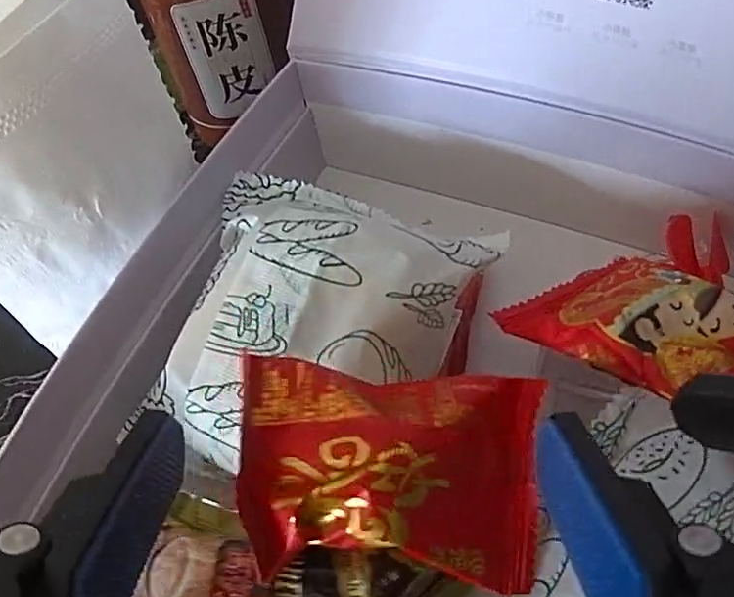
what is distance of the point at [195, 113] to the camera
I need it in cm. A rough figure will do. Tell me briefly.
Roughly 25 centimetres from the viewpoint.

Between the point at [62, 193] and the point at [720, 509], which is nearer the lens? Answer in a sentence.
The nearer one is the point at [720, 509].

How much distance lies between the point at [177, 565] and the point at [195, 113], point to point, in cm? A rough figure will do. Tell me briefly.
Just about 19 centimetres.

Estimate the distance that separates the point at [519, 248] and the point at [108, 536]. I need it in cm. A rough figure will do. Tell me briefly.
Just about 17 centimetres.

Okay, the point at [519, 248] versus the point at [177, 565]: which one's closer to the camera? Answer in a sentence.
The closer one is the point at [177, 565].

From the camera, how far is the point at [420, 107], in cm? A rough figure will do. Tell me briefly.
Around 19 centimetres.

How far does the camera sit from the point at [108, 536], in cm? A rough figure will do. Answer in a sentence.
I'd estimate 8 centimetres.

